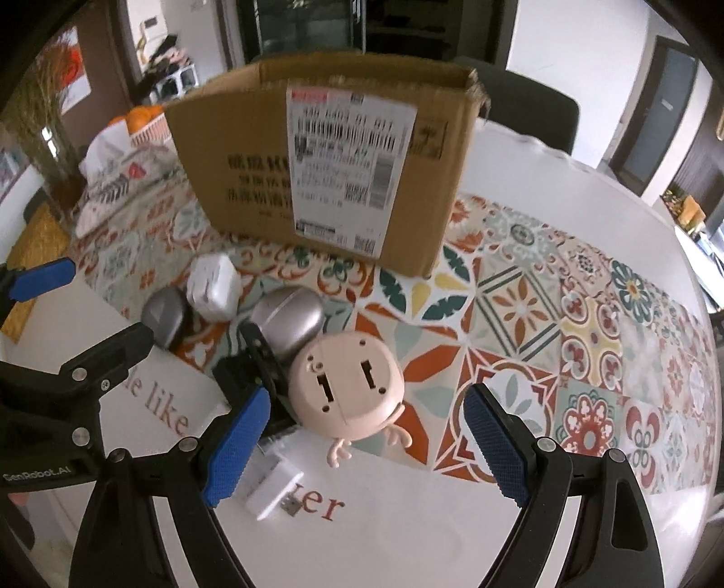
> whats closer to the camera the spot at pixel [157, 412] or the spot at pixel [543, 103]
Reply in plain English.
It's the spot at pixel [157, 412].
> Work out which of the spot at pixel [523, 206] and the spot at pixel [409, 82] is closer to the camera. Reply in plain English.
The spot at pixel [409, 82] is closer to the camera.
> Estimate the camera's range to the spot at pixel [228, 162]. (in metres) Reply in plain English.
The camera is 0.174 m from the spot at pixel [228, 162].
